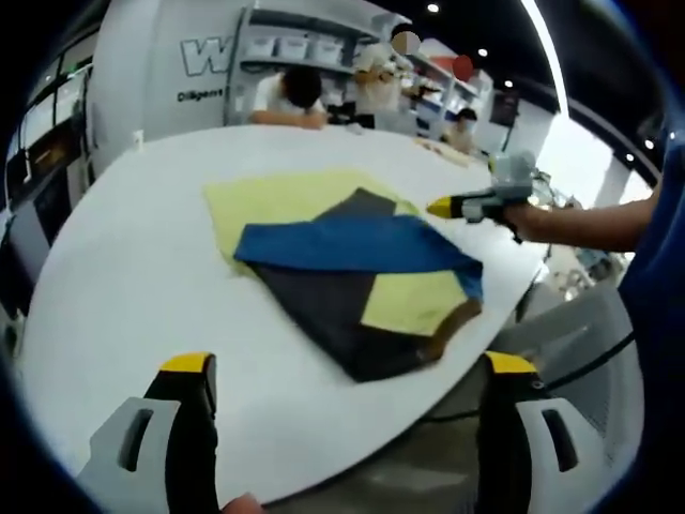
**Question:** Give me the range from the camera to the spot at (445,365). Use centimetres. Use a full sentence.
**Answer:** From where the picture was taken, the spot at (445,365) is about 20.3 cm away.

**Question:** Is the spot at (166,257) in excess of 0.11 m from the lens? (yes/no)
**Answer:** Yes.

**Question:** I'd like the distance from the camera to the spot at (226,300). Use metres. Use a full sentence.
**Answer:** The z-distance from the camera to the spot at (226,300) is 0.207 m.

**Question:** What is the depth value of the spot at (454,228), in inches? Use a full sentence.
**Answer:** From the lens, the spot at (454,228) is about 17.3 in away.

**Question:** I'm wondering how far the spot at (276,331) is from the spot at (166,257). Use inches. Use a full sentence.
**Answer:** The distance separating the spot at (166,257) and the spot at (276,331) is roughly 7.2 in.

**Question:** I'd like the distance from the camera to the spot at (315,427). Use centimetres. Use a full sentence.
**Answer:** The depth of the spot at (315,427) is 14.0 cm.

